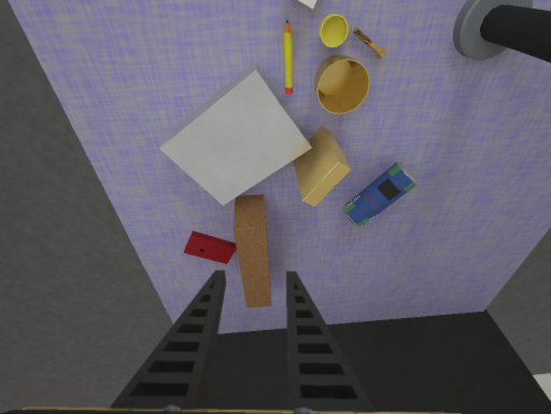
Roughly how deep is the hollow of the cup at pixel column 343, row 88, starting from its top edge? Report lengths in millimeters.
55

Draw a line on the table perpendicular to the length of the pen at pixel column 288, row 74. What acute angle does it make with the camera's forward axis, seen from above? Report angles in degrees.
87

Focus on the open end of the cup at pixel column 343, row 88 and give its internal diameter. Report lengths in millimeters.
67

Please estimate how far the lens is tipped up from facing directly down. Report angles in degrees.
40

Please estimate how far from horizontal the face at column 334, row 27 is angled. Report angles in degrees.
0

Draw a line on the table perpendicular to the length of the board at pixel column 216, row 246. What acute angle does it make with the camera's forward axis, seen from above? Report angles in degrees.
27

